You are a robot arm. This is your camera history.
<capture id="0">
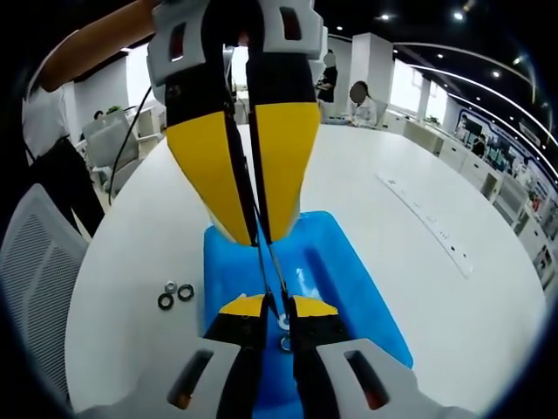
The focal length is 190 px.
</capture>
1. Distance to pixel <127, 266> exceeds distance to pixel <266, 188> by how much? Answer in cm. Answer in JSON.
{"value_cm": 10.7}
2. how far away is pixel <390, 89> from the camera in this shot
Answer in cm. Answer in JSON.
{"value_cm": 303.6}
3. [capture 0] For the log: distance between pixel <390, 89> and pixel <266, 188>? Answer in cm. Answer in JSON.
{"value_cm": 491.1}
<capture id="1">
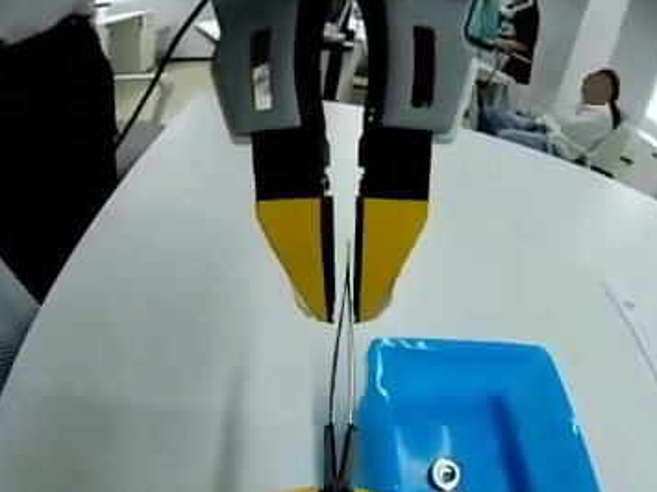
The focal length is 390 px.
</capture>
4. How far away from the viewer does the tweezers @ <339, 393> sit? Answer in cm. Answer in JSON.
{"value_cm": 23.0}
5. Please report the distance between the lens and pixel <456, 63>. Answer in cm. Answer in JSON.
{"value_cm": 10.8}
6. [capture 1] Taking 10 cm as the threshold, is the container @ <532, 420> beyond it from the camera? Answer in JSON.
{"value": true}
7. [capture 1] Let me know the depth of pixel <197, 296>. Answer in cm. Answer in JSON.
{"value_cm": 27.9}
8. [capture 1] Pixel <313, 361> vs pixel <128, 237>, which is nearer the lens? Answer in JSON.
{"value": "pixel <313, 361>"}
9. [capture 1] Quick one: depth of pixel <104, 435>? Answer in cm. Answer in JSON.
{"value_cm": 18.0}
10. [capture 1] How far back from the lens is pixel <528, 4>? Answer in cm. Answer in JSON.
{"value_cm": 164.3}
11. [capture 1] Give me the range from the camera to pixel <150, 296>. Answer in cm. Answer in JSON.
{"value_cm": 27.2}
